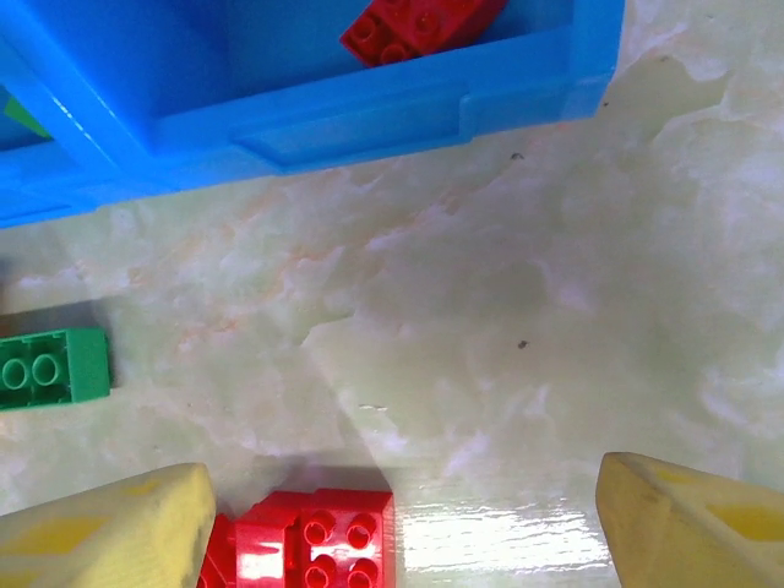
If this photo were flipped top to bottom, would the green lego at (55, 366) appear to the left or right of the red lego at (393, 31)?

left

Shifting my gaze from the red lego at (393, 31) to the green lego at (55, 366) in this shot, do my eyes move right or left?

left

